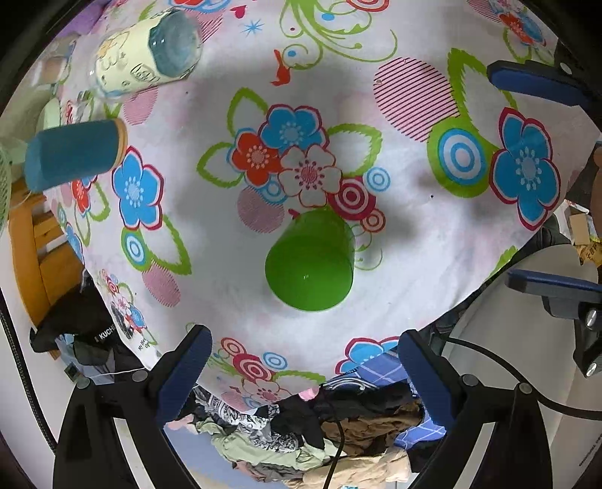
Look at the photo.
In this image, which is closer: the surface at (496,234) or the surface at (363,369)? surface at (496,234)
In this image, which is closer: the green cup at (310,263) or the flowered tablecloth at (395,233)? green cup
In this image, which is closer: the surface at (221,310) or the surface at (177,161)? surface at (177,161)
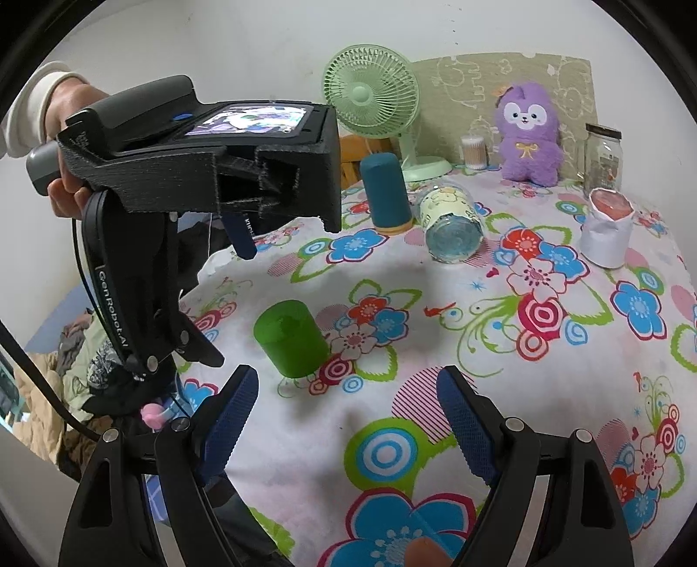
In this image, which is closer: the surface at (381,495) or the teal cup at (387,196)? surface at (381,495)
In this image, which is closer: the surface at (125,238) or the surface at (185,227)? surface at (125,238)
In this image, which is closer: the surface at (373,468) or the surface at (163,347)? surface at (163,347)
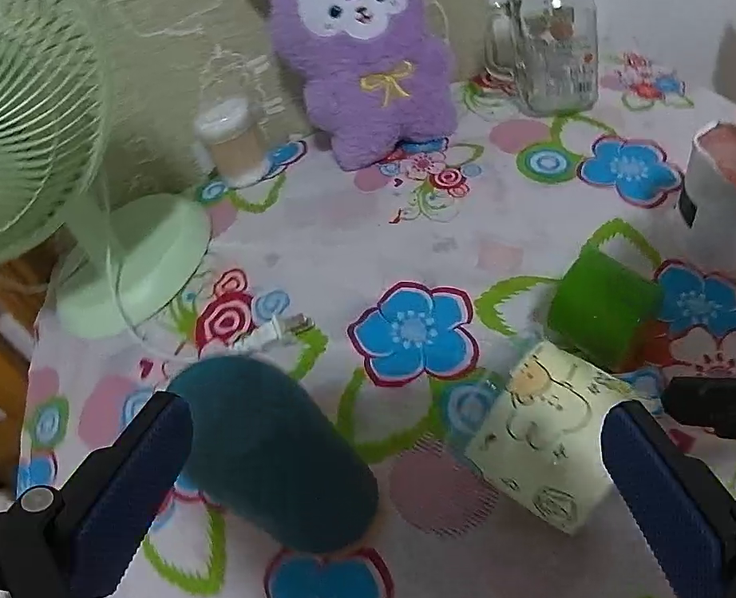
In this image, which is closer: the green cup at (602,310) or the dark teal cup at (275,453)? dark teal cup
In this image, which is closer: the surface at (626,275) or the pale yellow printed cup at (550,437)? pale yellow printed cup at (550,437)
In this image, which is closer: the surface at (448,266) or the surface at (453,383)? surface at (453,383)
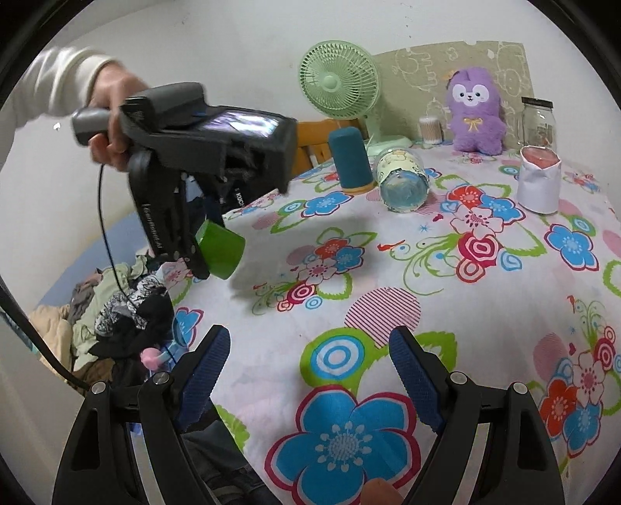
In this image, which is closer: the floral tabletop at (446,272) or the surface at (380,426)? surface at (380,426)
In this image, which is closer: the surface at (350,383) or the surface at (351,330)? surface at (350,383)
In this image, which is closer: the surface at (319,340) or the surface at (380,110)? surface at (319,340)
